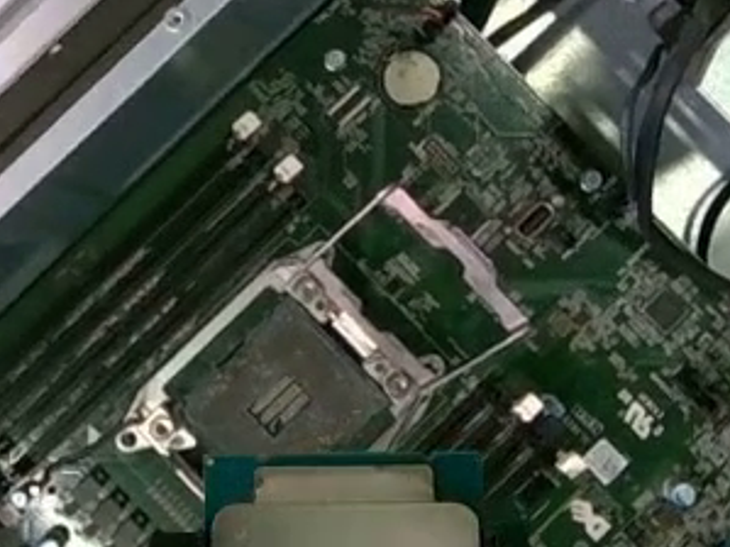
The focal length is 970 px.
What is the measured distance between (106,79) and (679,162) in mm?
246

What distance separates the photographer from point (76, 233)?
0.33 m

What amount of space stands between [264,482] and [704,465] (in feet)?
0.81

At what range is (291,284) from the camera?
339 mm

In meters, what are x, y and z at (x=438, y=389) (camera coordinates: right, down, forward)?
(0.025, 0.040, 0.348)

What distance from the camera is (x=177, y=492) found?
342 millimetres

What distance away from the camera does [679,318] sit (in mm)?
356

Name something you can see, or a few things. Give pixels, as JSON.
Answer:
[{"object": "cpu cover", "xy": [438, 267]}]

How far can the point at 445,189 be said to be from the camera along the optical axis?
34.8cm

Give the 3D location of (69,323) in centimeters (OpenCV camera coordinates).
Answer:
(-10.4, 1.8, 33.8)

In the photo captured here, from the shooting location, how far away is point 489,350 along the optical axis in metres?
0.35

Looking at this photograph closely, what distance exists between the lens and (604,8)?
0.36 meters

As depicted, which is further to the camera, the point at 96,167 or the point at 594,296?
the point at 594,296

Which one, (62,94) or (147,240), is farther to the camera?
(147,240)

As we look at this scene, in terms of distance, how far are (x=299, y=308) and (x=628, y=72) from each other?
0.500ft

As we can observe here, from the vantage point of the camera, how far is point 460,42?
0.35 meters

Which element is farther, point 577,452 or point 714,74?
point 577,452

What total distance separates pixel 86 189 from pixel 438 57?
13.6 centimetres
